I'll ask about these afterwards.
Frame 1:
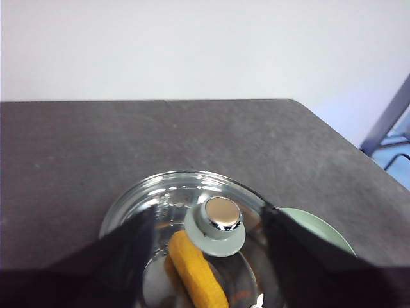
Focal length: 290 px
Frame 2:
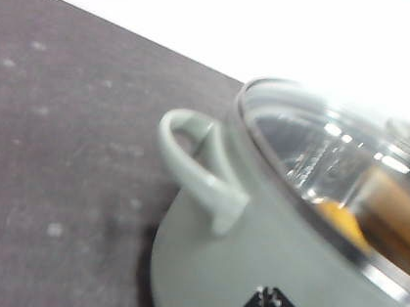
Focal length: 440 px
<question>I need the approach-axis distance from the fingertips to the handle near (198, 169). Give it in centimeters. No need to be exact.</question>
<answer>approx. 8 centimetres</answer>
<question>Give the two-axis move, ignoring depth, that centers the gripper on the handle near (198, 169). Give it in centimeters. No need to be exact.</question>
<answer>left by 3 centimetres / up by 2 centimetres</answer>
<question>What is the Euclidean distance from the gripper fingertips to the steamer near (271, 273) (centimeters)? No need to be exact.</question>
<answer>approx. 7 centimetres</answer>
